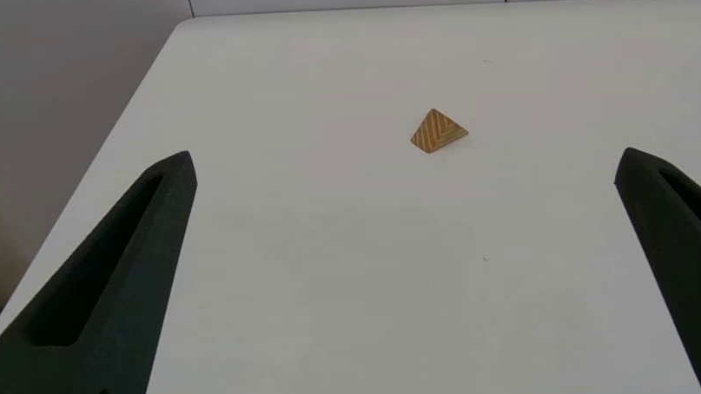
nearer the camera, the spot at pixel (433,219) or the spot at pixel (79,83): the spot at pixel (433,219)
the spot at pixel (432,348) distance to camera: 327 mm
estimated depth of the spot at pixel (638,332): 323 mm
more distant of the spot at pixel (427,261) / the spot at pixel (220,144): the spot at pixel (220,144)
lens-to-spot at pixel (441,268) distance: 373 mm
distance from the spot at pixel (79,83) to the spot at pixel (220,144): 410 mm
